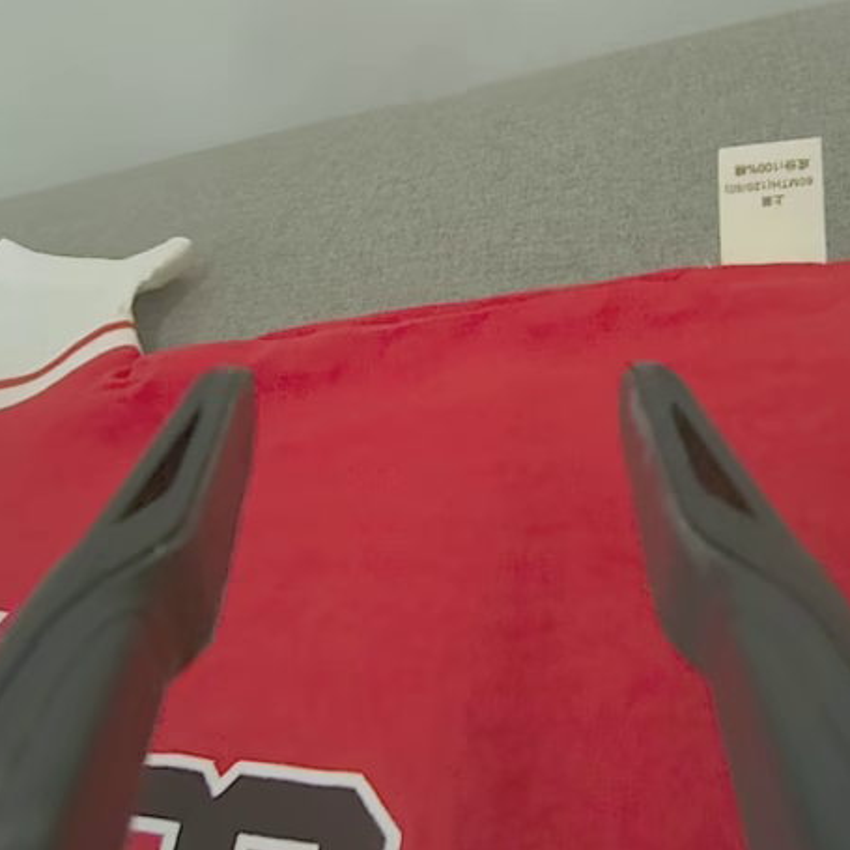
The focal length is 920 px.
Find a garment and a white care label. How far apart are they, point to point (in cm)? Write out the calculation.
Garment: at (438, 791), depth ≈ 16.8 cm
White care label: at (770, 174), depth ≈ 22.7 cm
Offset across the image ≈ 14.6 cm
Depth offset = 22.7 - 16.8 = 5.9 cm
Straight-line distance = sqrt(offset across the image^2 + depth offset^2) = sqrt(14.6^2 + 5.9^2) = 15.7 cm
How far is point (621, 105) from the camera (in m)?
0.337
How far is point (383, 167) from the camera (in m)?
0.359
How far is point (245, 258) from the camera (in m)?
0.330
